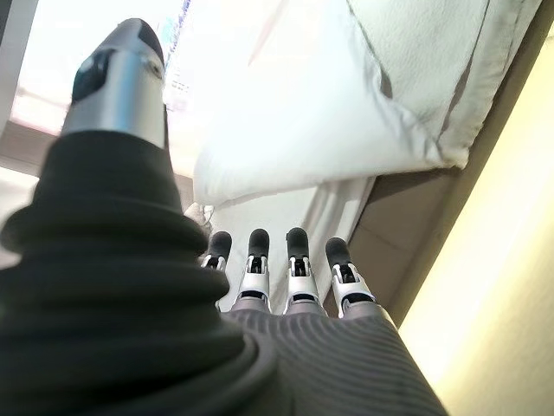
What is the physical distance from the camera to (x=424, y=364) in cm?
69.3

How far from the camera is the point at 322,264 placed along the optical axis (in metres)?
0.747

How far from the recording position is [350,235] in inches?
28.93
